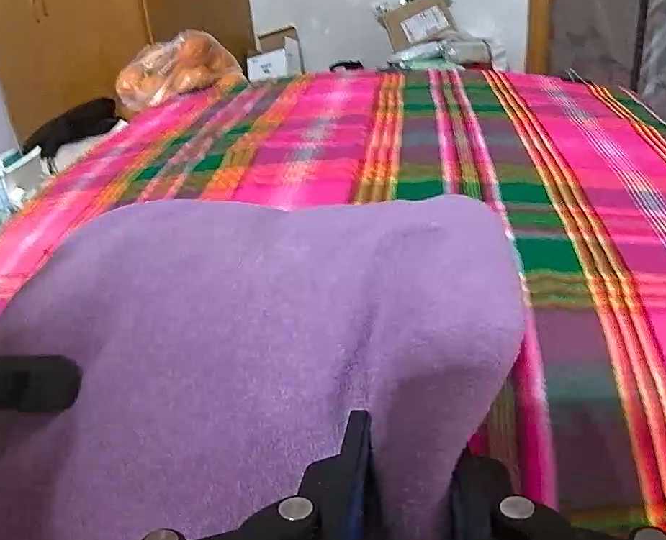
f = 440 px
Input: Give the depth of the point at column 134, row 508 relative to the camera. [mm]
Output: 118 mm
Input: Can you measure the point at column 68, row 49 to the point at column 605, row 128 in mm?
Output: 1375 mm
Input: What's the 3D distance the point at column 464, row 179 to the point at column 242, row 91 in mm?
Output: 434 mm
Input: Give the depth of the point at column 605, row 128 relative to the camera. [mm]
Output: 384 mm
